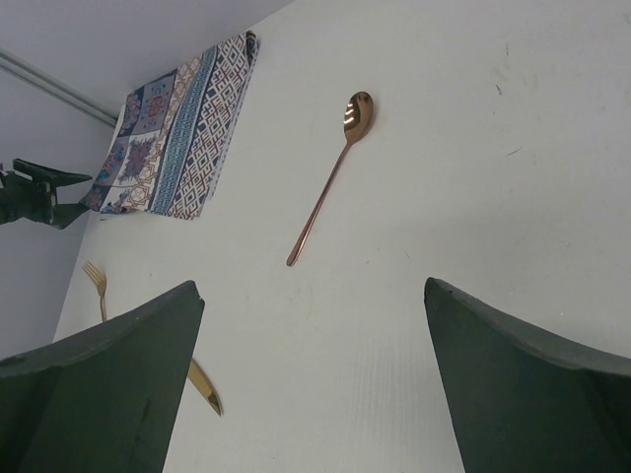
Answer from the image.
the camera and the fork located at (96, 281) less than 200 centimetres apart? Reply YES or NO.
YES
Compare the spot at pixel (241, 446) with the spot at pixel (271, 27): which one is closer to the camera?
The spot at pixel (241, 446)
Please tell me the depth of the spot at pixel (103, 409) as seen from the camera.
8.0 centimetres
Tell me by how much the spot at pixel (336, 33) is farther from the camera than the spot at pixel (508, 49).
15.6 centimetres
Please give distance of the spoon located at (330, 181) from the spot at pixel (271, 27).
33.7 centimetres
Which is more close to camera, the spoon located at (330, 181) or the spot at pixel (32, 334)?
The spoon located at (330, 181)
